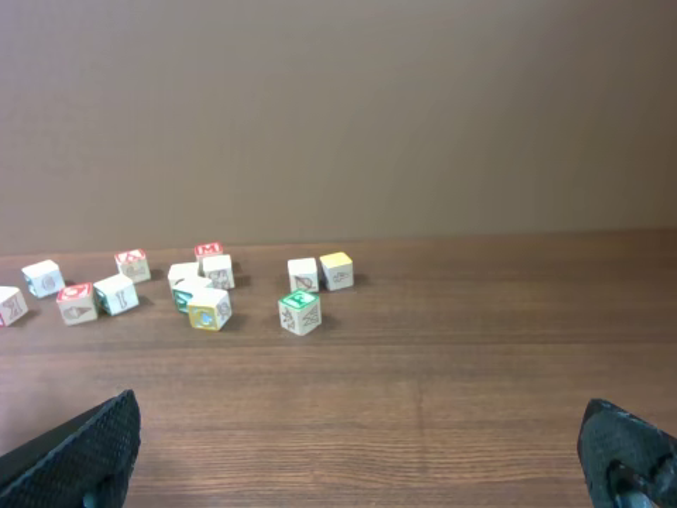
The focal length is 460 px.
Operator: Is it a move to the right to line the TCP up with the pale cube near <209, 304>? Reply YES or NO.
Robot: NO
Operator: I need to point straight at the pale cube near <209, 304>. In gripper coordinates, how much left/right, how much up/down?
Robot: Left 14.7 centimetres / down 15.7 centimetres.
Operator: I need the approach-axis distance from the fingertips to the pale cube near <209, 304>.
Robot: 30.9 centimetres.
